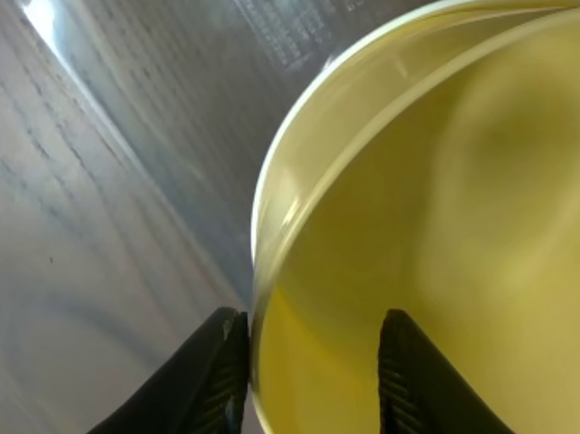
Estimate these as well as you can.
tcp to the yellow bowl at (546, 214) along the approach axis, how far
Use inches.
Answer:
About 2.2 inches.
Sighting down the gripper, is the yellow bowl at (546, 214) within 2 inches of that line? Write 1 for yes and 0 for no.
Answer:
0
